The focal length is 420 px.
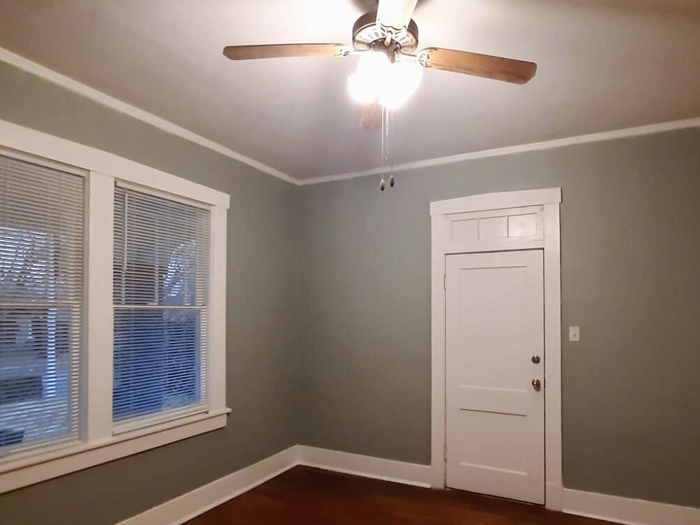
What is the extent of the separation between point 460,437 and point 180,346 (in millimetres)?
2257

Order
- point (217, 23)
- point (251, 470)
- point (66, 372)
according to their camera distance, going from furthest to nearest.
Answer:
point (251, 470) > point (66, 372) > point (217, 23)

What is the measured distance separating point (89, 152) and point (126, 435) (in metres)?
1.68

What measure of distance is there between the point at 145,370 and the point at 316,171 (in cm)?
217

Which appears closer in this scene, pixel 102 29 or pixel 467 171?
pixel 102 29

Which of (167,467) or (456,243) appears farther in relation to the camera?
(456,243)

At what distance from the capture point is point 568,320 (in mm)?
2958

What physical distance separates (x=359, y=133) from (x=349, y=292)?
1.42 m

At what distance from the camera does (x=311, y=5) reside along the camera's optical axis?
1.87m

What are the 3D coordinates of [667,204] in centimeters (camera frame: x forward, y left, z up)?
(275, -215, 38)

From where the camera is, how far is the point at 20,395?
2232 mm

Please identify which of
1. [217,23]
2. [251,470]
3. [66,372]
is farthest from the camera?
[251,470]

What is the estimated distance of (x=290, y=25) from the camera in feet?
6.59

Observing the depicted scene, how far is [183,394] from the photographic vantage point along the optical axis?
3061mm

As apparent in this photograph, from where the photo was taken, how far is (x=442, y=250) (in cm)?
347

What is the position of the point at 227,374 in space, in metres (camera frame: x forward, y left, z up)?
(3.32, 0.94, -0.90)

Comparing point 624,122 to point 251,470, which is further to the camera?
point 251,470

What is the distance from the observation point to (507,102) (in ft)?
8.56

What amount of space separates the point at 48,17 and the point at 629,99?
2.99 m

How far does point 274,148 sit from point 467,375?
235 centimetres

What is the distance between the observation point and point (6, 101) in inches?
91.8

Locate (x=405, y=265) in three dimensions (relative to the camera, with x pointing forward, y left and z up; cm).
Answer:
(364, -50, -5)

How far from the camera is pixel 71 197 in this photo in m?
2.55
